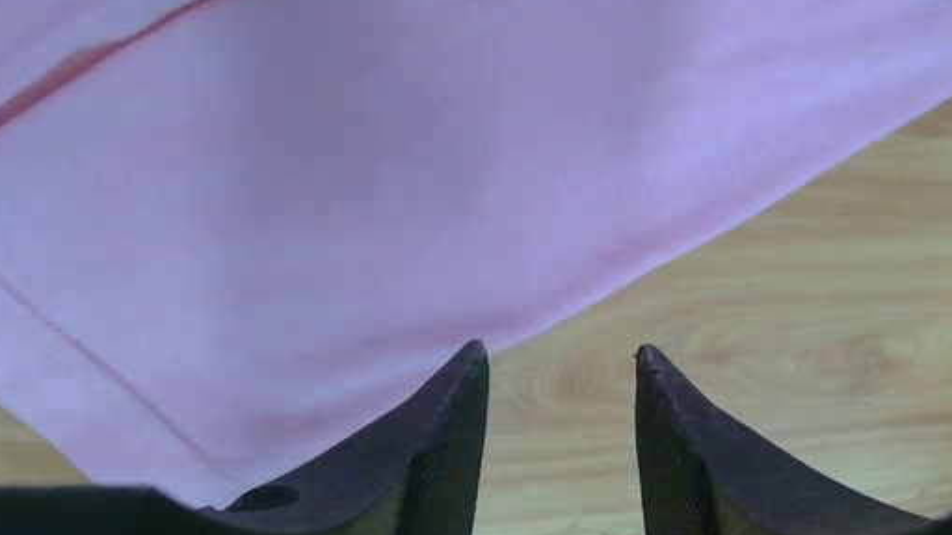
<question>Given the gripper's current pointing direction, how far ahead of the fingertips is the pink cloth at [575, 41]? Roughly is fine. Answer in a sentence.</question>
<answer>That'd be 0.07 m.</answer>
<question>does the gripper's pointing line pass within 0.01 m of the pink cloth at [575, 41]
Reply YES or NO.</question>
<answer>NO</answer>
